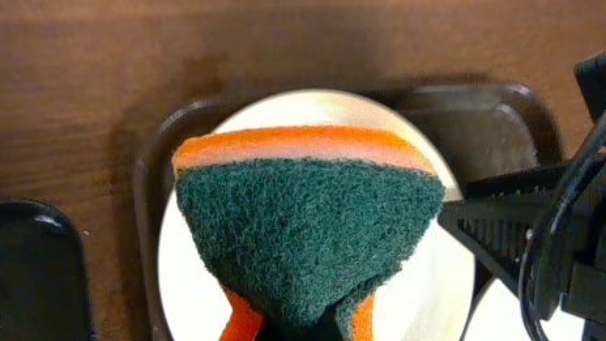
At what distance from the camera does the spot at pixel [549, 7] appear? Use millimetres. 368 millimetres
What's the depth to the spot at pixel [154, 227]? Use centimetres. 22.6 centimetres
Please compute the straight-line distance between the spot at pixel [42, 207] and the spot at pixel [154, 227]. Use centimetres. 5.4 centimetres
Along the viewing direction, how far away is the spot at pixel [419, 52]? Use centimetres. 31.1 centimetres
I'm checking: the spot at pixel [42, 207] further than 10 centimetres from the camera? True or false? true
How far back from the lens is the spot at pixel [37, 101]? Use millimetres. 222 millimetres
